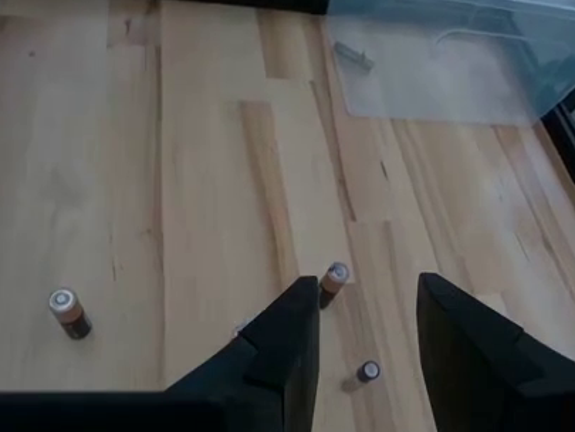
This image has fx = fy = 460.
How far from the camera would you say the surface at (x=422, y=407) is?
about 29.8 centimeters
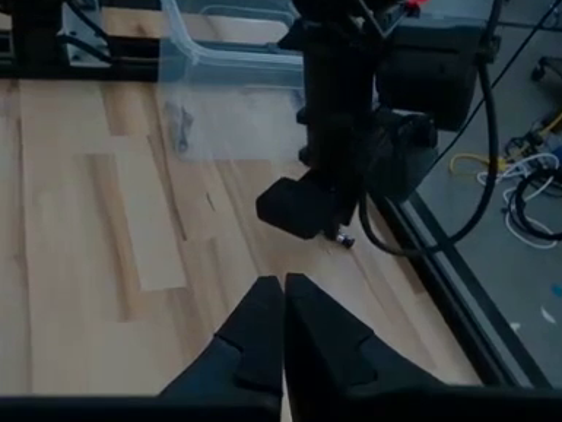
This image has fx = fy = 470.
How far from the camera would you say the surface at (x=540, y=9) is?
about 387.5 centimeters
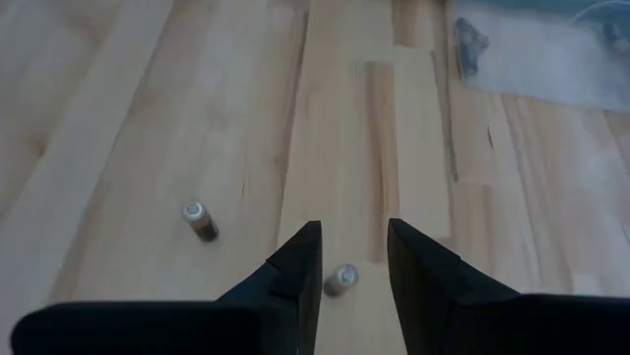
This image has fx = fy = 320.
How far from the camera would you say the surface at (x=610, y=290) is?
about 24.7 centimeters
